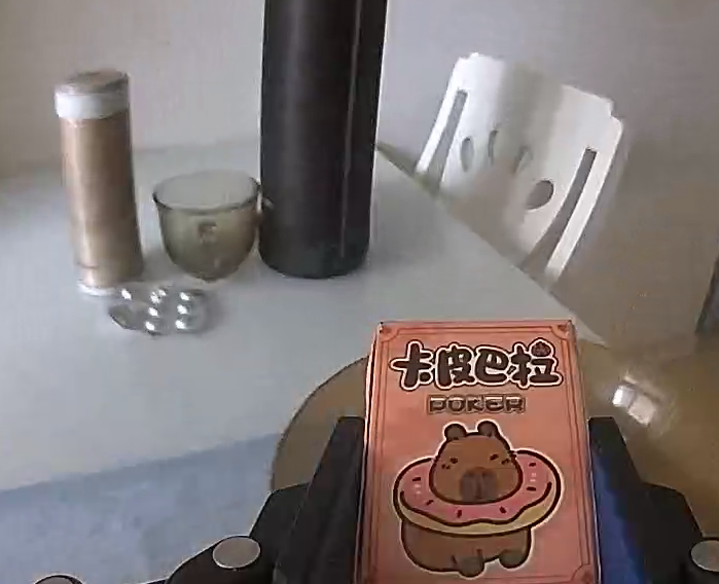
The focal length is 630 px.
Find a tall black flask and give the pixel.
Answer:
[320,79]

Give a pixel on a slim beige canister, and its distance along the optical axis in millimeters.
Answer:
(99, 182), 518 millimeters

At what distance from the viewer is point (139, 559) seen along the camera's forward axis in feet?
1.05

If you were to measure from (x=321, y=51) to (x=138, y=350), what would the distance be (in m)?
0.28

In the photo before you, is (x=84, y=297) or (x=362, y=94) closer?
(x=362, y=94)

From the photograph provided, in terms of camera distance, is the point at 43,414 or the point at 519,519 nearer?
the point at 519,519

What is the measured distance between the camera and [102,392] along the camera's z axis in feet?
1.46

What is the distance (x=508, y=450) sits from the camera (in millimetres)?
104

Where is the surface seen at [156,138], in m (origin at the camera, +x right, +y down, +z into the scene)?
(-0.314, -0.227, 0.907)

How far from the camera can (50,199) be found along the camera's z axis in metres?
0.76

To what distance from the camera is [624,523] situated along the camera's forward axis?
0.259ft

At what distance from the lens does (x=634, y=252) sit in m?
1.46

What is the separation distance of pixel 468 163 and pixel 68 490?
70.7 centimetres

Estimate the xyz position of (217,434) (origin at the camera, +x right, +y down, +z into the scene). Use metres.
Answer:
(-0.098, 0.096, 0.415)

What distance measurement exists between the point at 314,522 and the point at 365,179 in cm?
49.0

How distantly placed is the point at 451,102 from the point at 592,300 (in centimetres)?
77.1

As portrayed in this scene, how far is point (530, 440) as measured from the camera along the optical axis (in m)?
0.10

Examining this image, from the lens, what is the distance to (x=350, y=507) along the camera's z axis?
0.312 ft

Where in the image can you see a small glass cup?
(207,223)

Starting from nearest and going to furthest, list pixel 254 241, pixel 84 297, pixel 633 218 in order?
pixel 84 297 < pixel 254 241 < pixel 633 218
